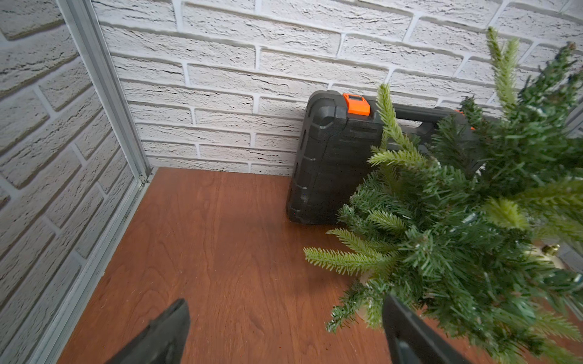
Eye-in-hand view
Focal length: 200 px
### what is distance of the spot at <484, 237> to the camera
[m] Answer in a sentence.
The spot at <484, 237> lies at roughly 0.209 m from the camera.

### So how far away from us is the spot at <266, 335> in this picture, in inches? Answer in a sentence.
Measured from the camera, the spot at <266, 335> is 13.3 in away.

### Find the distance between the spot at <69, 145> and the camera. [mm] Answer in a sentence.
Measured from the camera, the spot at <69, 145> is 345 mm away.

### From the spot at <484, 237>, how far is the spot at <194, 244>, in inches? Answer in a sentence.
The distance of the spot at <484, 237> from the spot at <194, 244> is about 17.9 in.

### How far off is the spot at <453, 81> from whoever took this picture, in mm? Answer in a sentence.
Along the camera's viewing axis, the spot at <453, 81> is 500 mm out.

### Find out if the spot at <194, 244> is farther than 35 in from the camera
No.

